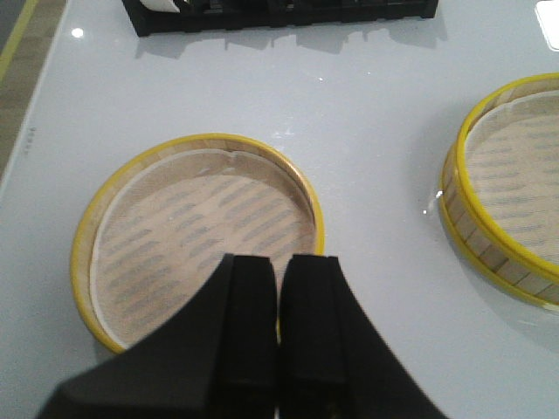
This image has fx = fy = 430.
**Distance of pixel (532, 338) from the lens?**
Roughly 36.6 centimeters

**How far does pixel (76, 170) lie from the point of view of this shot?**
Roughly 49.4 centimeters

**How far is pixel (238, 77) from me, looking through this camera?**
Roughly 54.3 centimeters

